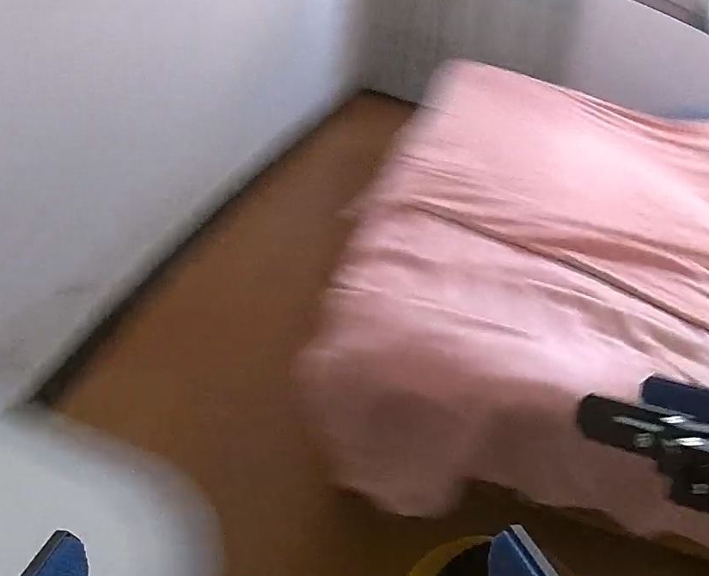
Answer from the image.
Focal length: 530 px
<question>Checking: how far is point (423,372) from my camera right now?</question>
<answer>1.9 feet</answer>
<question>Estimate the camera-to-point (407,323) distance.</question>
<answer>2.0 feet</answer>
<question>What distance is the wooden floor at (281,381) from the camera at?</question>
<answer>3.6 feet</answer>
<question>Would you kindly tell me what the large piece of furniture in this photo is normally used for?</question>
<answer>Sleeping or resting</answer>
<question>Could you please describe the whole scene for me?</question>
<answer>This is a slightly blurry view of a room with pale walls, a brown floor and a bed draped in a pink cover. A rounded white surface is at the lower left, and part of a round yellow-rimmed object shows at the bottom. Dark blue and black gripper or device parts are visible along the bottom and right edges.</answer>
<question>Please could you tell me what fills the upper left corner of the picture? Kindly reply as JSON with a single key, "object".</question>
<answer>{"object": "wall"}</answer>
